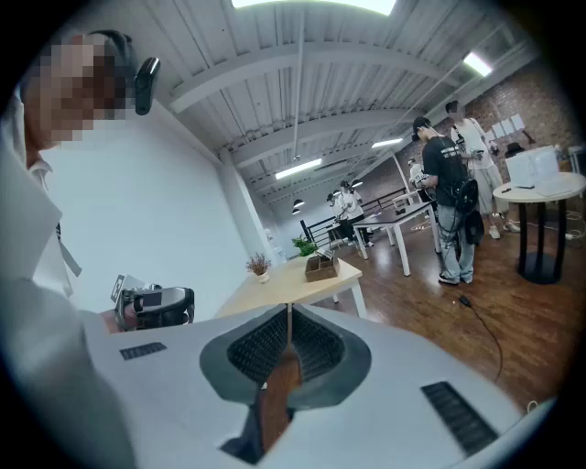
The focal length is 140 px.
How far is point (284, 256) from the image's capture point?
10.545 feet

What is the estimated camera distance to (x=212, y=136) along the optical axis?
174.5 cm

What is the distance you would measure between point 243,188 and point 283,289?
2.02 metres

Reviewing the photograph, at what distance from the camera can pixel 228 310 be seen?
0.83 m

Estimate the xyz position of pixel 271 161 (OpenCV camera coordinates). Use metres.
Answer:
(-0.509, -1.920, 3.306)

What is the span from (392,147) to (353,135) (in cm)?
210.7

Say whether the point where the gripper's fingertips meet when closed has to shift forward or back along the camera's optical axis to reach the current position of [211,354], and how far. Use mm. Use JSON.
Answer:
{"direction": "back", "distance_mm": 56}

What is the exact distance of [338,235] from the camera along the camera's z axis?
12.803 feet

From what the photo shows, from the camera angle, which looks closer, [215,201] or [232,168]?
[215,201]

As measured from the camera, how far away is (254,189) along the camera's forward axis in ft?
13.78

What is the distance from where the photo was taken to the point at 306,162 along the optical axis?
2.96 meters

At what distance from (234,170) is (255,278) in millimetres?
1820

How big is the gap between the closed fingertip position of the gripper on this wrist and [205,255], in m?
1.18

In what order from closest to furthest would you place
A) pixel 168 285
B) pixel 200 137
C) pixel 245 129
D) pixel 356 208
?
pixel 168 285 → pixel 200 137 → pixel 245 129 → pixel 356 208

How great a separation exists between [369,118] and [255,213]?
316.5 cm

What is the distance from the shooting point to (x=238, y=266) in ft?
5.13

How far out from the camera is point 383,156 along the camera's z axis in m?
4.41

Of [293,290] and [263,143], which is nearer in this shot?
[293,290]

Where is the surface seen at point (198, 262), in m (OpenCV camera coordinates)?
(-0.702, 0.202, 0.919)

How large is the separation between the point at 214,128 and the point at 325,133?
196.8cm

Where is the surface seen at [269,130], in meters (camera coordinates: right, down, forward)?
(-0.393, -1.925, 2.151)

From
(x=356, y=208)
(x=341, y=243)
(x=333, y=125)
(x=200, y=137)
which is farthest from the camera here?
(x=341, y=243)

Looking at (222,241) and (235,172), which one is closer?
(222,241)

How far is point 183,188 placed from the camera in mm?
1006

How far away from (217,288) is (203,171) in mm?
1421

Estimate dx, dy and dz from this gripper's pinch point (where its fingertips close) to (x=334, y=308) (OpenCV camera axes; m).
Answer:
(0.545, 0.844, 1.443)

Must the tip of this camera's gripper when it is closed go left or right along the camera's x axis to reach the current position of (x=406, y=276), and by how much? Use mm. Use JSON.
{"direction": "right", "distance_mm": 1453}
